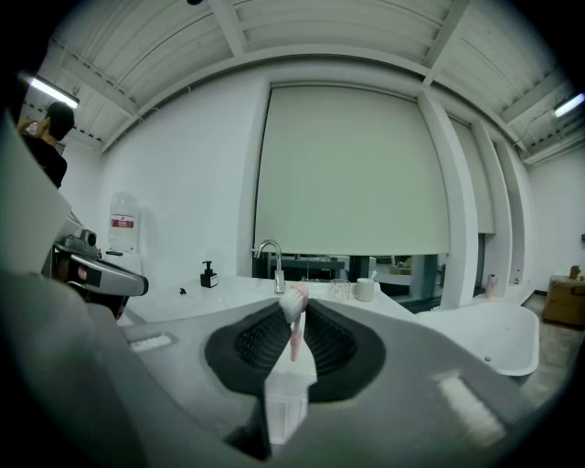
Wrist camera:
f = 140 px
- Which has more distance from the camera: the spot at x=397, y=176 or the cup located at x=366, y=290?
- The spot at x=397, y=176.
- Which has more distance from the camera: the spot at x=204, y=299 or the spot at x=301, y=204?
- The spot at x=301, y=204.
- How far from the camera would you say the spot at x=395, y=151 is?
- ~88.3 centimeters.
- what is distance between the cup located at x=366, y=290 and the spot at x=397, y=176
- ~87.8 centimeters.
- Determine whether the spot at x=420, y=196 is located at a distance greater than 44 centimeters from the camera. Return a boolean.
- True
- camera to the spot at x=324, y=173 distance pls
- ~92.3 centimeters.
